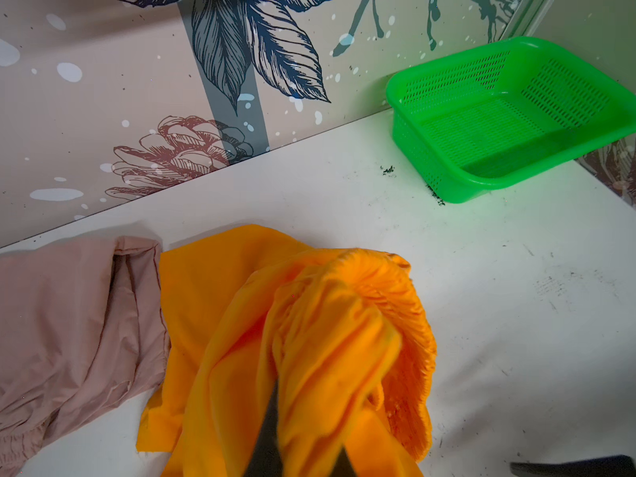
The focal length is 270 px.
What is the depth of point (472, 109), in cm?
57.5
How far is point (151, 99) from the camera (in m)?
0.40
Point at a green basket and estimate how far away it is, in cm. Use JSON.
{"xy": [508, 108], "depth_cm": 57.4}
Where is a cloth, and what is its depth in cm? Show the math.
Pixel: (41, 333)
Edge pixels: (36, 250), (43, 445)
Apparent size = √((43 - 36)² + (445 - 250)²) = 195 px
Physical size ≈ 24.8 cm
Distance from the camera = focal length · physical size / apparent size = 270 · 24.8 / 195 = 34.3 cm
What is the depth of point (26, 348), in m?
0.34
